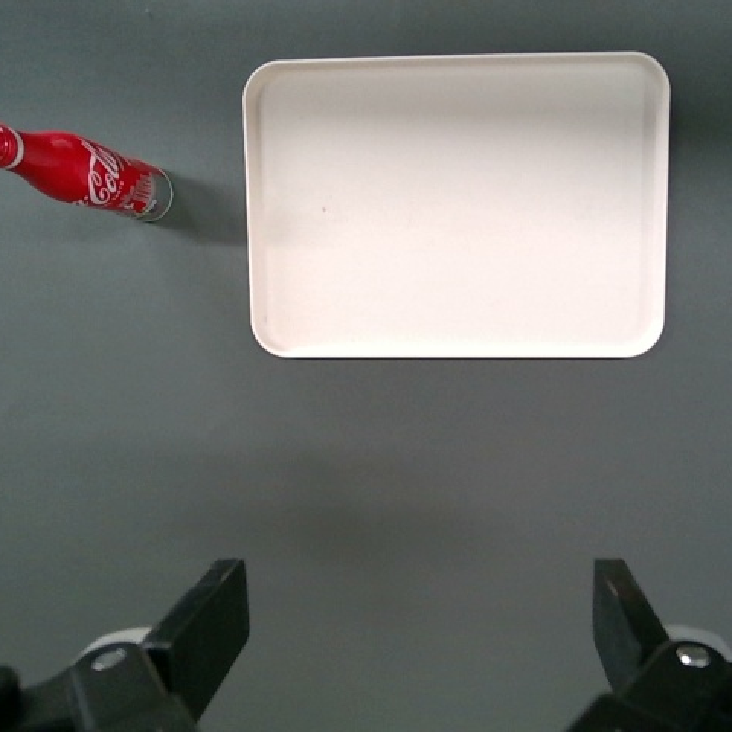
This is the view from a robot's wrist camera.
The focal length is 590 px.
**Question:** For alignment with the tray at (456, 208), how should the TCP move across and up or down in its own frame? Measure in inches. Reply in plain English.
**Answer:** It's 0.5 inches to the right and 5.8 inches up.

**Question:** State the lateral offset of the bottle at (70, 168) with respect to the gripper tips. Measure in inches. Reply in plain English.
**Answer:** Maybe 10.8 inches to the left.

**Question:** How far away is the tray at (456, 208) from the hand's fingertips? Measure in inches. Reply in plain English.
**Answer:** The gap is 16.9 inches.

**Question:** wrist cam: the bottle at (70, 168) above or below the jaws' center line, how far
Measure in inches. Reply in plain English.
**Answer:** Move 6.4 inches up.

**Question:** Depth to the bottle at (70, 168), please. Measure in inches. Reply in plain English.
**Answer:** Roughly 17.0 inches from the viewpoint.

